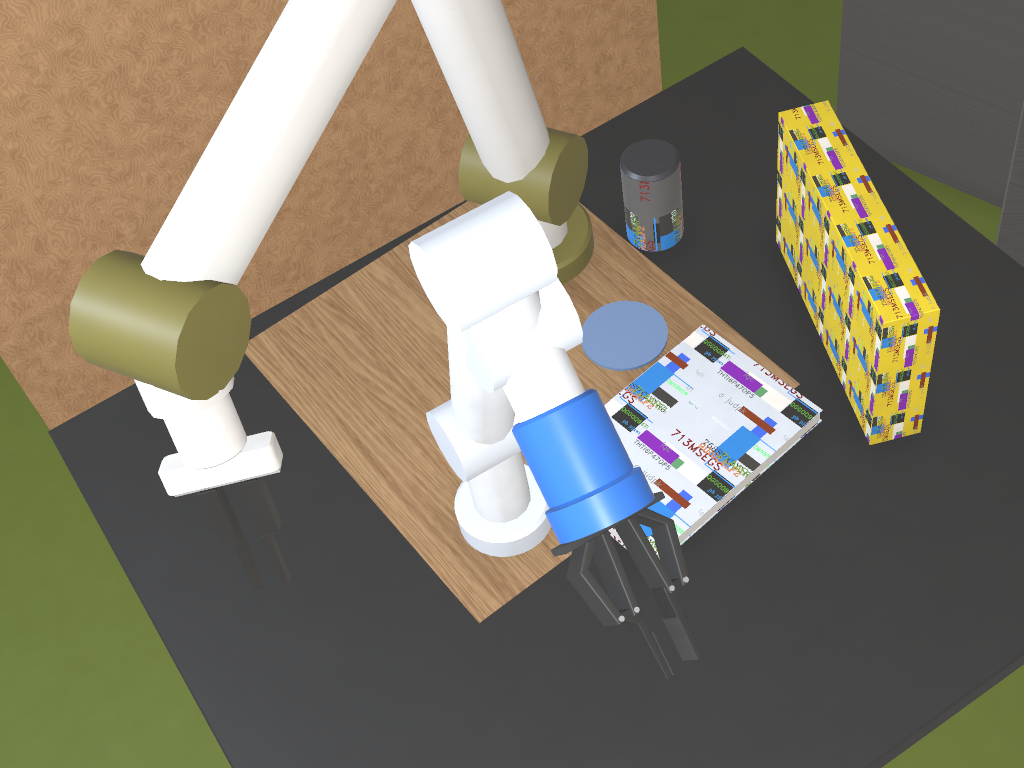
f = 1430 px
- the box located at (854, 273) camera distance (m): 1.36
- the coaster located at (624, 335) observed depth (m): 1.58
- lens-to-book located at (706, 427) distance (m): 1.48
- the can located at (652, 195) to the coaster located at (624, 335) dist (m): 0.16
